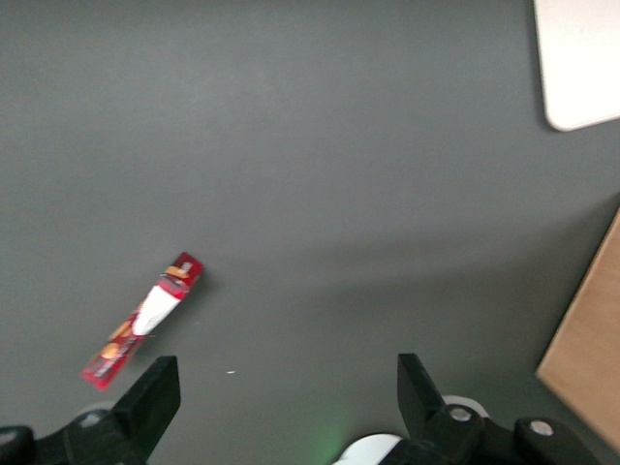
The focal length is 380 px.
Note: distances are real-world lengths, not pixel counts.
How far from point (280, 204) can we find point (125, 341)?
0.30m

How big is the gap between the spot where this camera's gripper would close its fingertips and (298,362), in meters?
0.53

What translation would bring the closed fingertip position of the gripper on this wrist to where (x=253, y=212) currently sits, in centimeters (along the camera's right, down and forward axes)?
(-8.3, -9.2, 43.6)

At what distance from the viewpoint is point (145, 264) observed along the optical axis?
2.022 feet

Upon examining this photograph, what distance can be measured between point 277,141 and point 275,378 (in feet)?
1.34

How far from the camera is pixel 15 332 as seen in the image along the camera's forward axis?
2.097 ft

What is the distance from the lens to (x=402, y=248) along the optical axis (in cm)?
61.9

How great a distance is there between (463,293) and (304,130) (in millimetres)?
380

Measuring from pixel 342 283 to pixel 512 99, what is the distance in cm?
38.9

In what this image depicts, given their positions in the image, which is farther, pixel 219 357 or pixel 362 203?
pixel 219 357

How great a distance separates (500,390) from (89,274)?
75.2 cm

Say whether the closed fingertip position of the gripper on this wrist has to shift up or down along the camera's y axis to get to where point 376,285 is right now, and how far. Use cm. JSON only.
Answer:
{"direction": "down", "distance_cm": 2.8}

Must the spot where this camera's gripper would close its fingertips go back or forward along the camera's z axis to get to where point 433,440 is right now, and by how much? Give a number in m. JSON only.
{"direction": "back", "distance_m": 0.071}

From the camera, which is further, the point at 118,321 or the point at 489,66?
the point at 118,321

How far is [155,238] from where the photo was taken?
1.989 feet

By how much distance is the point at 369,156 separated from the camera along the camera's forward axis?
0.58 meters

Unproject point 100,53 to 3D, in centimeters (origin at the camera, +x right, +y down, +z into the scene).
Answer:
(-30.8, -26.6, 54.0)

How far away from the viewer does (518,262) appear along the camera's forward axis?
62.9 centimetres

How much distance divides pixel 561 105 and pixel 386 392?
21.87 inches

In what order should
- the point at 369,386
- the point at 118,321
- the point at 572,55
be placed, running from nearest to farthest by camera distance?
the point at 572,55, the point at 118,321, the point at 369,386

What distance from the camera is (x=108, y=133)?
0.57m

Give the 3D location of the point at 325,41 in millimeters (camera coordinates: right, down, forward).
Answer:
(17, -285, 543)

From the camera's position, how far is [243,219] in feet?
1.98

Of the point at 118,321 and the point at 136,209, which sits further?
the point at 118,321

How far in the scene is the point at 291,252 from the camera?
61.7 cm

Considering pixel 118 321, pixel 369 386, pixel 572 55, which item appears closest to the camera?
pixel 572 55

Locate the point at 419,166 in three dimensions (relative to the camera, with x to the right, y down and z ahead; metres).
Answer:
(0.168, -0.112, 0.589)
